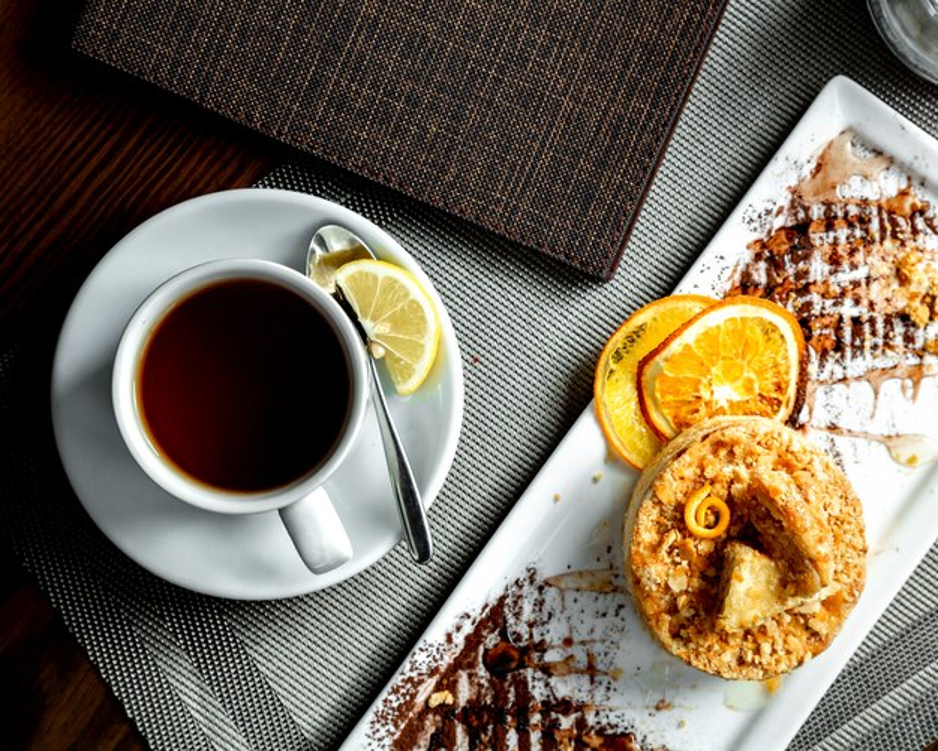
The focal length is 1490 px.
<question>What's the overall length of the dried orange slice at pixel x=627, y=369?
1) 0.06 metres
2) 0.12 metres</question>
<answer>1)</answer>
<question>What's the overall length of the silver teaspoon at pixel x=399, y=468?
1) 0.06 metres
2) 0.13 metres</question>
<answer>2)</answer>
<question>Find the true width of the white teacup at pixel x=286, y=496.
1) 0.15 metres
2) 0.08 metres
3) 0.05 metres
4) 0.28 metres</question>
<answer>2)</answer>
